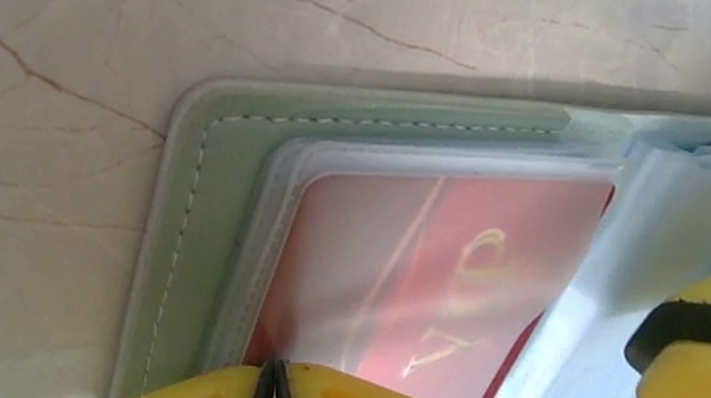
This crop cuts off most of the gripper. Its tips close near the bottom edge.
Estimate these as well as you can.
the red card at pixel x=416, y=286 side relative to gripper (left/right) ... right
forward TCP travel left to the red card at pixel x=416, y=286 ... 0.4 inches
